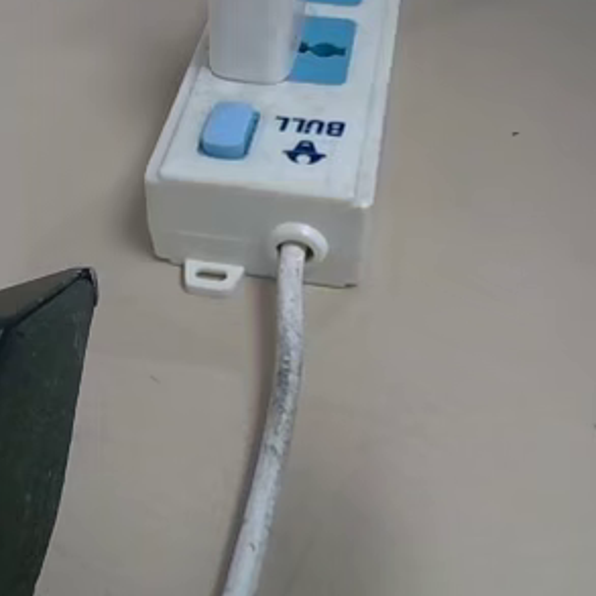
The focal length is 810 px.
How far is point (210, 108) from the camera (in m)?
0.208
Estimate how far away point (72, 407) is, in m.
0.092
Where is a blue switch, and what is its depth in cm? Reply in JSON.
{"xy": [232, 118], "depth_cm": 20.1}
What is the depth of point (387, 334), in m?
0.202
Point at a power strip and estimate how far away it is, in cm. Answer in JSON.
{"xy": [261, 167], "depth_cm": 19.4}
